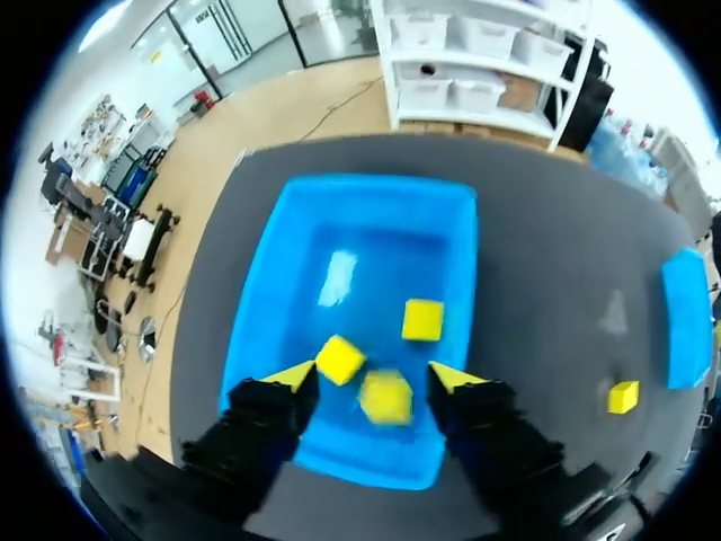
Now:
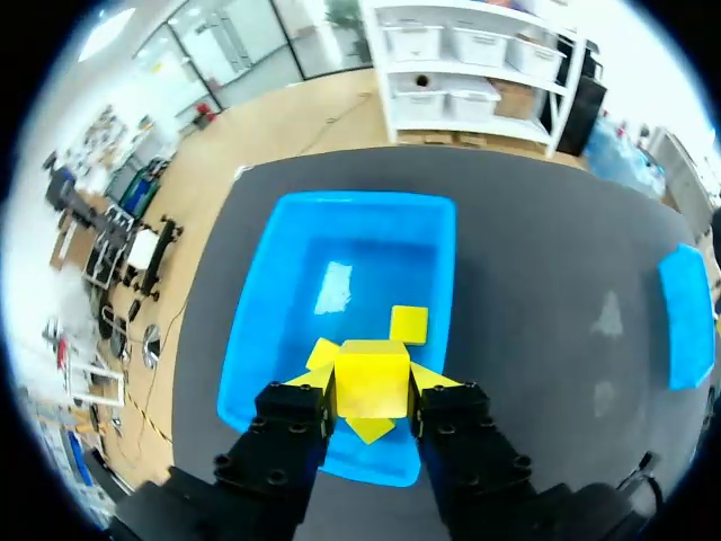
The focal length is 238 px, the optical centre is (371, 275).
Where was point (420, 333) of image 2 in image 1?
[436, 328]
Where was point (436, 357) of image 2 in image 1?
[455, 354]
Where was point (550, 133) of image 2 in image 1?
[554, 127]
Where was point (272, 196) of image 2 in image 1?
[274, 182]
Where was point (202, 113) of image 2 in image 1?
[200, 101]
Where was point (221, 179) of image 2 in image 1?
[220, 167]
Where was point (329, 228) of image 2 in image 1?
[337, 215]
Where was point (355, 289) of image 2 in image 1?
[364, 281]
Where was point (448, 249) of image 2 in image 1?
[468, 242]
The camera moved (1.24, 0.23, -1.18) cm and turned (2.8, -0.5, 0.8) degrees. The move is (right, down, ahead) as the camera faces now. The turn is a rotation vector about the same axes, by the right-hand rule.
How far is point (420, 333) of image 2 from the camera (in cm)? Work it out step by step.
In image 1: (436, 328)
Lens distortion: small
With the camera's turn undone = (436, 328) rotated by (-2.8, 0.5, -0.8) degrees = (440, 340)
Disparity in x = 440 - 420 = 20 px
Pixels from centre = 440 - 371 = 69 px
Depth = (focal length · move right - pixels from centre · move ahead) / disparity = (238 · 1.24 - 69 · (-1.18)) / 20 = (295.12 - (-81.42)) / 20 = 376.54 / 20 = 18.8 cm
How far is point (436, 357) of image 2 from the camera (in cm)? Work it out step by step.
In image 1: (455, 354)
Lens distortion: too large to triangulate
Depth by eye ≈ 14.5 cm
